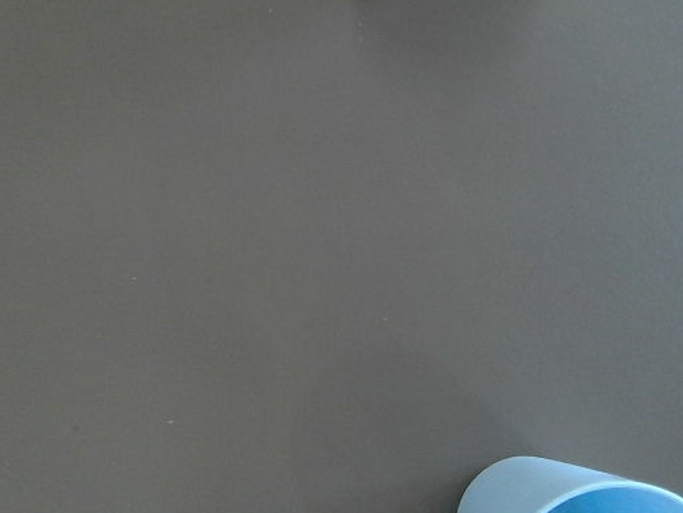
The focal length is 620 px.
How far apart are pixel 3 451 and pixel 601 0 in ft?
1.057

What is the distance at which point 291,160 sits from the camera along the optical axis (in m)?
0.269

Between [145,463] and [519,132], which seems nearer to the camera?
[145,463]

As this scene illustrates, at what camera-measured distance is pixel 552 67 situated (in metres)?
0.280

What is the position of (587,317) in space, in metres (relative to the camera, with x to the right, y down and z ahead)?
(0.107, 0.026, 0.268)

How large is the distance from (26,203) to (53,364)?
67 mm

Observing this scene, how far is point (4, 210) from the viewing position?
260mm

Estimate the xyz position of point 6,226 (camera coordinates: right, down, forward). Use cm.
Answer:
(-13.8, -1.2, 25.9)

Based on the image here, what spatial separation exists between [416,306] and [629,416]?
10.4 centimetres

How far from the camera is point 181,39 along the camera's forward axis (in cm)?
27.2

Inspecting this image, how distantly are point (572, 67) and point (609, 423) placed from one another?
0.158 metres

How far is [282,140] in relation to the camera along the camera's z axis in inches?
10.61

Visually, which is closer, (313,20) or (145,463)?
(145,463)

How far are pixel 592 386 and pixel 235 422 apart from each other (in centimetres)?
15.2

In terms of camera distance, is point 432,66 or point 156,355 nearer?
point 156,355

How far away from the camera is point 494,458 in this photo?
260mm

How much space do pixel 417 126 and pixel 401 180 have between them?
0.025 metres

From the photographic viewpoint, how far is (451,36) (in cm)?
27.9

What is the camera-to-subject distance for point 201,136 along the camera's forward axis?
0.268m

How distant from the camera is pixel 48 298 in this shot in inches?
10.12

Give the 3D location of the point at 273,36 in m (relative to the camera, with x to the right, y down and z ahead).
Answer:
(-0.030, -0.096, 0.274)
